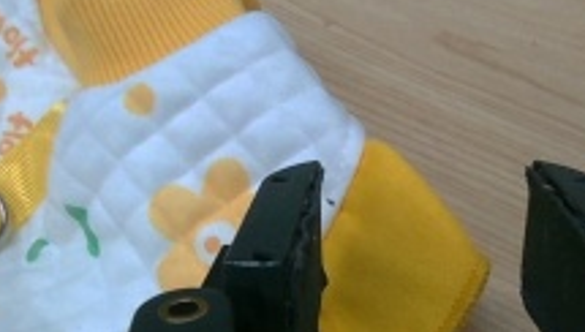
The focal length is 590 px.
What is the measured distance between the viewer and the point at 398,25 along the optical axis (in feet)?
0.613

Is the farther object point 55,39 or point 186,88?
point 55,39

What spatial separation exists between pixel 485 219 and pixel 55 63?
12.7 centimetres

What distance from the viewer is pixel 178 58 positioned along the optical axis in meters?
0.145

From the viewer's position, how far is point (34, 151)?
165 mm

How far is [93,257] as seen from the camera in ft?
0.494

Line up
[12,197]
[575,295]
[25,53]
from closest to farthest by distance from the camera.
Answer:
[575,295]
[12,197]
[25,53]

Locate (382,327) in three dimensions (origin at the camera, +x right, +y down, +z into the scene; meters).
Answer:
(0.018, 0.031, 0.113)

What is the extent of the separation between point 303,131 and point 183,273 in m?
0.041

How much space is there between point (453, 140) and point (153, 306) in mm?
107

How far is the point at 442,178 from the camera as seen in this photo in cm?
15.0

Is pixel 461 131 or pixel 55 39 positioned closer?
pixel 461 131

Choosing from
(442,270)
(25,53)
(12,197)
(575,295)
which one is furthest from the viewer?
(25,53)

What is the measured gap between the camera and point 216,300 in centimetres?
7.1

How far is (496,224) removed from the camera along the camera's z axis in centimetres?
14.0

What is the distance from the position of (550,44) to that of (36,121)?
149mm

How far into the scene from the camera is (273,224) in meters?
0.082

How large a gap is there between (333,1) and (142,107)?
0.085 meters

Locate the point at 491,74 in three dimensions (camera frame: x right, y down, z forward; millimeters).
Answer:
(58, -27, 168)

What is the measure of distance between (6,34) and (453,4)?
5.32 inches

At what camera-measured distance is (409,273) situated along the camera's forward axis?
11.4cm

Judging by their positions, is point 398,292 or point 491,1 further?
point 491,1

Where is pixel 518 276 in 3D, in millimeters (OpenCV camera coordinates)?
(52, 26, 131)
